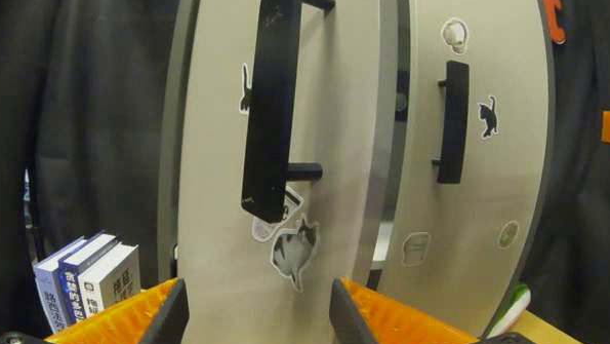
Compute the depth of the surface at <161, 31> in camera coordinates. (in inches) -> 25.3 inches
Compute the depth of the surface at <147, 174> in camera coordinates. (in inches) -> 27.9 inches
Compute the depth of the surface at <480, 21> in camera coordinates. (in inches) -> 13.3 inches
Compute the depth of the surface at <443, 64> in camera coordinates. (in inches) -> 13.2 inches
Compute the depth of the surface at <405, 243> in camera coordinates. (in inches) -> 14.6 inches
Compute the depth of the surface at <37, 22> in camera coordinates. (in inches) -> 17.7 inches
What depth does the camera see the surface at <70, 342> at, in inches? -> 3.0 inches
